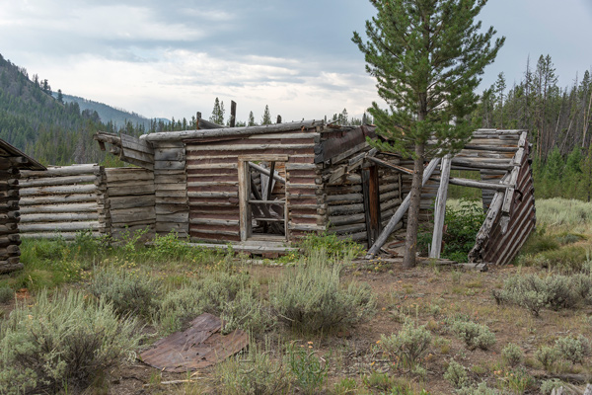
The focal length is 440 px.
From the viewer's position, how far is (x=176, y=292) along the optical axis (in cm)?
649

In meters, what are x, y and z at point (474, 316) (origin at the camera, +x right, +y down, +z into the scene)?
(2.46, 1.64, 6.05)

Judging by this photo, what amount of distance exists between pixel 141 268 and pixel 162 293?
89.7 inches

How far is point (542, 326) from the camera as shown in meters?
5.72

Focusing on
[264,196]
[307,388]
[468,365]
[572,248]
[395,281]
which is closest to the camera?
[307,388]

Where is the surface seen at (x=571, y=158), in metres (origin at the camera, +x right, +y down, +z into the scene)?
(22.41, -3.17, 35.62)

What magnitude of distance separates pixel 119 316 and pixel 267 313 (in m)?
2.06

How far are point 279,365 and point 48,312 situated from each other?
2.51 m

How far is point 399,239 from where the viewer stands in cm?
1399

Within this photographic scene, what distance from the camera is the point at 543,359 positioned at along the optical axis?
177 inches

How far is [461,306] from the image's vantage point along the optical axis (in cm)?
649

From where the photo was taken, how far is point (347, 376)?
4.29 m

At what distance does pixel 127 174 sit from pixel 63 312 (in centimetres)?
782

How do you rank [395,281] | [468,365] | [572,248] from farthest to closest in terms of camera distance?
1. [572,248]
2. [395,281]
3. [468,365]

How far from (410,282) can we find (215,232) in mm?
5965

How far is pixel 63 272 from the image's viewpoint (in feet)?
27.5

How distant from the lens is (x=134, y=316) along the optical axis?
587 centimetres

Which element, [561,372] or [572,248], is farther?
[572,248]

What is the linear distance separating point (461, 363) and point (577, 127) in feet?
196

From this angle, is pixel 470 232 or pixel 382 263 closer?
pixel 382 263

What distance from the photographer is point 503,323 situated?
230 inches

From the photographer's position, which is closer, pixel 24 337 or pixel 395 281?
pixel 24 337

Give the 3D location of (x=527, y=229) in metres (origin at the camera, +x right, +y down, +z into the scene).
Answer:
(6.97, 0.97, 13.21)
